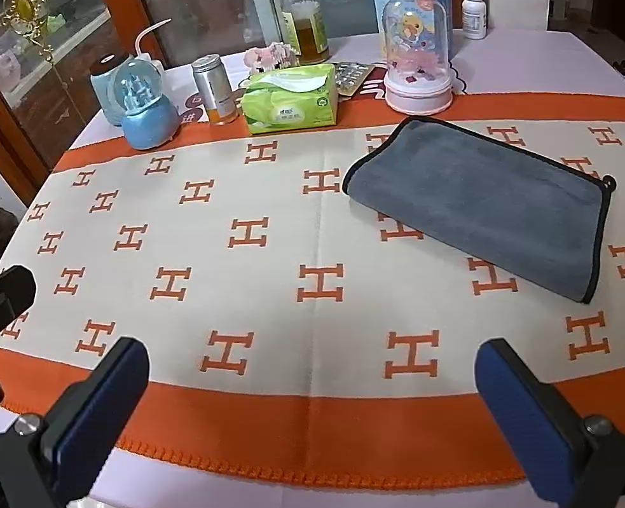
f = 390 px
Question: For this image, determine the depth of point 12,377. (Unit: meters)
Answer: ~0.38 m.

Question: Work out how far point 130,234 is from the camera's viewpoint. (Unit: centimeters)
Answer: ~49 cm.

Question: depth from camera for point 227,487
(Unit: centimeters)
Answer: ~29 cm.

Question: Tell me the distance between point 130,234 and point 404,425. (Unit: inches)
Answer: ~16 in.

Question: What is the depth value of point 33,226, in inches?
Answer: ~22 in.

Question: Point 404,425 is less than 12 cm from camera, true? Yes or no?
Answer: No.

